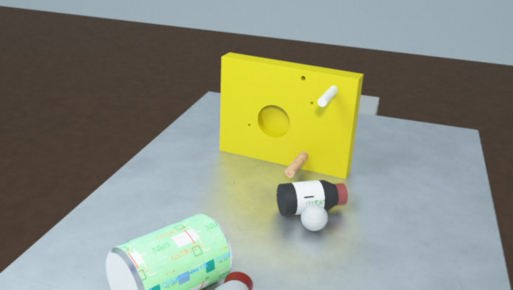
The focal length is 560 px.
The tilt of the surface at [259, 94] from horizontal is 90°.
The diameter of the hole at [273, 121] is 5.3 centimeters.
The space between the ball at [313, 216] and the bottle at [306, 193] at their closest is 0.5 centimeters.
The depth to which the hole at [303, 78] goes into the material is 1.3 centimeters.
